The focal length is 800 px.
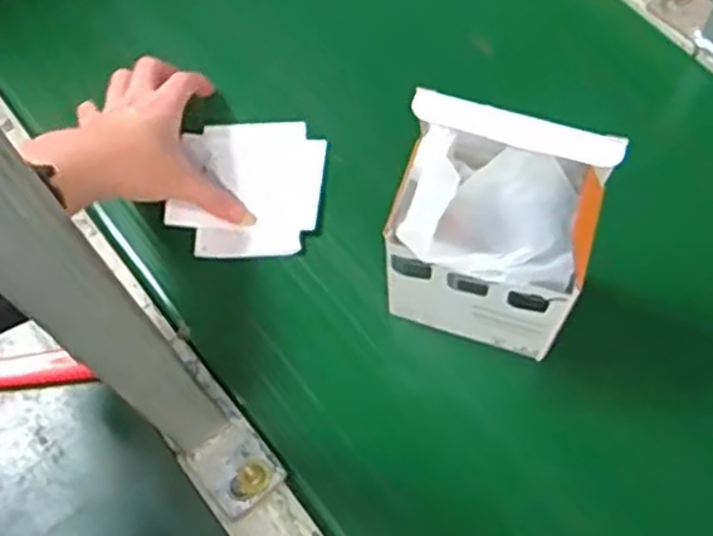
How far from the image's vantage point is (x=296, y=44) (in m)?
0.744

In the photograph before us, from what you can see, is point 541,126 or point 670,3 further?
point 670,3

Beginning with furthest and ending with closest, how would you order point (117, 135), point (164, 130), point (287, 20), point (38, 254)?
point (287, 20), point (164, 130), point (117, 135), point (38, 254)

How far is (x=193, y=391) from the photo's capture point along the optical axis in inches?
15.54

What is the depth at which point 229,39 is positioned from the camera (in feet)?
2.436

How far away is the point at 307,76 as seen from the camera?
749 millimetres

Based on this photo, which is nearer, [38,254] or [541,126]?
[38,254]

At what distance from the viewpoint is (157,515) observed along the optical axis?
17.75 inches

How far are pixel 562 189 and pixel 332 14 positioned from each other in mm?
445

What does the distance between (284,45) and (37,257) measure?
1.777 feet

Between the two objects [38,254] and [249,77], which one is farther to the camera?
[249,77]

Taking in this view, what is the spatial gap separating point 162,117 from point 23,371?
0.172 metres

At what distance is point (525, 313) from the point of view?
1.371ft

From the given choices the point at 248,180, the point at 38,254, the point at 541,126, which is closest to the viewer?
the point at 38,254

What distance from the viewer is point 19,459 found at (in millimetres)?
465

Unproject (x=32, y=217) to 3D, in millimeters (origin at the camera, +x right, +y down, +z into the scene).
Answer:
(-92, -15, 229)

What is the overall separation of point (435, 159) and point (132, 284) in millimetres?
235

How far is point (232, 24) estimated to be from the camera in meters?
0.737

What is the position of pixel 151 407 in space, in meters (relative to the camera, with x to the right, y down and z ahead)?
(-0.094, 0.063, 0.372)

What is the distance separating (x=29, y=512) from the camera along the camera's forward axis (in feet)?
1.480

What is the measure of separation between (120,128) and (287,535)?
9.49 inches

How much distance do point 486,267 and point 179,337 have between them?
8.16 inches

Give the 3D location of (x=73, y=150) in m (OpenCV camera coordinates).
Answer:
(-0.149, -0.062, 0.423)
